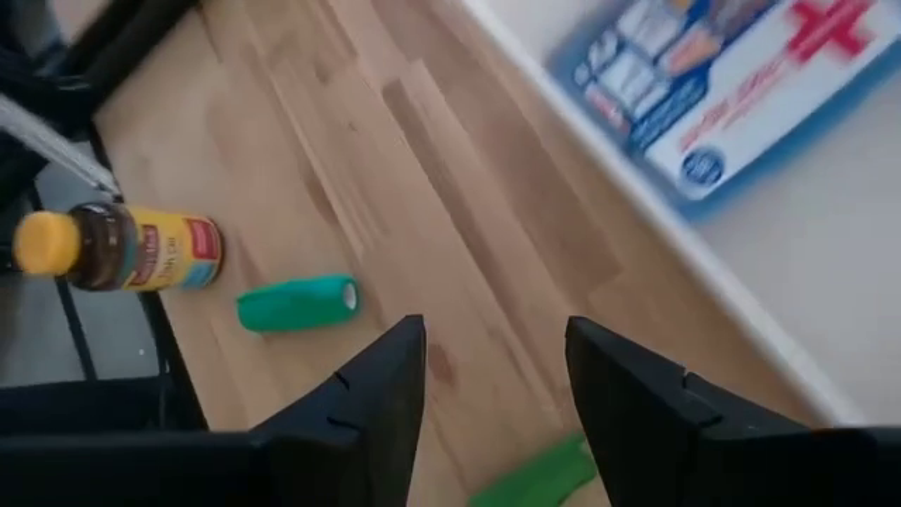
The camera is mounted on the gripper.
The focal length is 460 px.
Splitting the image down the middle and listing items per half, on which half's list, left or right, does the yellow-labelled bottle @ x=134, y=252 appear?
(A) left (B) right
(A)
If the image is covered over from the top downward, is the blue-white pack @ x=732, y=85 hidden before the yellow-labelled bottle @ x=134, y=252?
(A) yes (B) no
(A)
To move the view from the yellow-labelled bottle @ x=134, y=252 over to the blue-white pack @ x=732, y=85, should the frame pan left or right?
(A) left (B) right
(B)
